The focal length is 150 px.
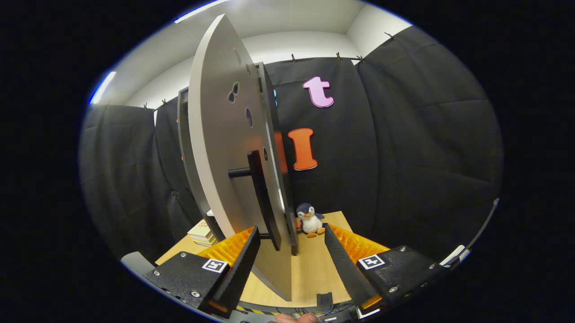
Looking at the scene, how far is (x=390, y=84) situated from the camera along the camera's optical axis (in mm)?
696

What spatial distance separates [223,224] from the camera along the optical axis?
0.132 meters

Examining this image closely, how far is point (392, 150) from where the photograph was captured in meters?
0.860

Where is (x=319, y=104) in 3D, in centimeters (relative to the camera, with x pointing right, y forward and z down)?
(19.6, 94.2, -51.3)

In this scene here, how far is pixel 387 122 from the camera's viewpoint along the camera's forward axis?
0.835 meters

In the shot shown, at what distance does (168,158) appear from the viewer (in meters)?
0.917

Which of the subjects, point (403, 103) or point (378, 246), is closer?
point (378, 246)

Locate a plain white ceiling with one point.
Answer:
(288, 22)

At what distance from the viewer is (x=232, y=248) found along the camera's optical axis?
0.100 m

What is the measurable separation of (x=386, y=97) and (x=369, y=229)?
49.01 inches

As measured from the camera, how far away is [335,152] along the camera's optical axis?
984 millimetres

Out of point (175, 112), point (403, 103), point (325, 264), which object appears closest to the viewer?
point (325, 264)

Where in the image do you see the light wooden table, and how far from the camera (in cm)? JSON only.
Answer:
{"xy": [314, 269], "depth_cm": 46.2}

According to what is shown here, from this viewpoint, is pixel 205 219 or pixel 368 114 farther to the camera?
pixel 368 114

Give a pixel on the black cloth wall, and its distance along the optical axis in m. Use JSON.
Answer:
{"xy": [404, 157], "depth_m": 0.786}

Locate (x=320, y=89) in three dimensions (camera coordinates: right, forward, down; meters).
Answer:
(0.215, 0.916, -0.651)

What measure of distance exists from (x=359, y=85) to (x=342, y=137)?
498 mm

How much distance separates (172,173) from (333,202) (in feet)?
4.392

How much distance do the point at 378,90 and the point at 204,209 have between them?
4.454 ft

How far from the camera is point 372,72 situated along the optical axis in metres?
0.766

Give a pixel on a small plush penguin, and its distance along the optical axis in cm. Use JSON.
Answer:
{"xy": [309, 219], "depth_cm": 70.8}
